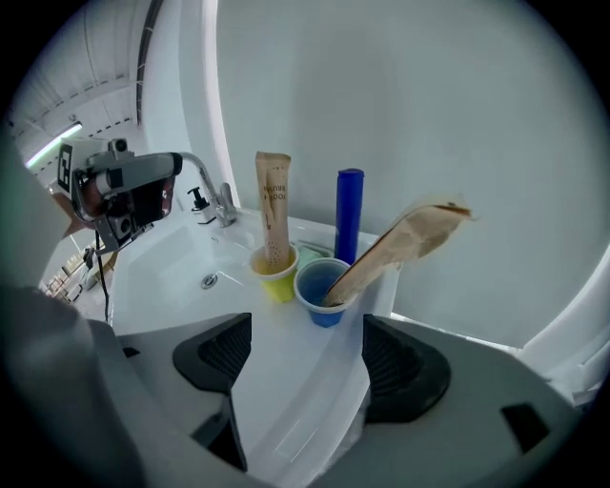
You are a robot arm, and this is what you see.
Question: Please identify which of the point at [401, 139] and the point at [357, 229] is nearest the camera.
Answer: The point at [357, 229]

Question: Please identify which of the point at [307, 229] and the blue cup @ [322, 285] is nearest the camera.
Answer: The blue cup @ [322, 285]

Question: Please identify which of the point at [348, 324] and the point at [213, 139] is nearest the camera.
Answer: The point at [348, 324]

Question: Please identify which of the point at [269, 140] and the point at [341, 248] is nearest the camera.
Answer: The point at [341, 248]

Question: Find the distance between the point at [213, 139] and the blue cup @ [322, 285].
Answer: About 733mm

